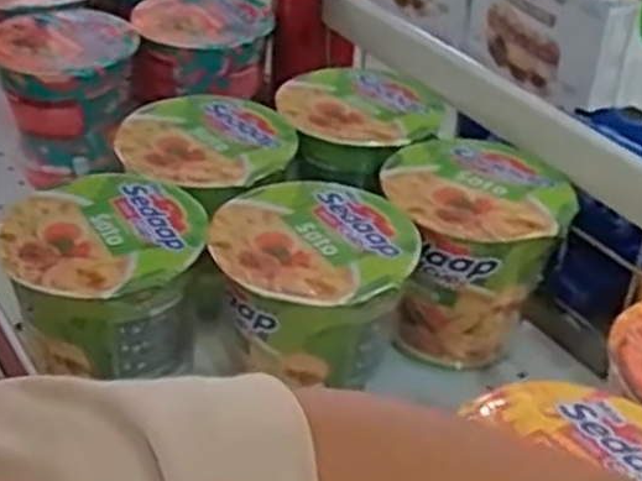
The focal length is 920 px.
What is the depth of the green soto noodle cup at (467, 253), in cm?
55.6
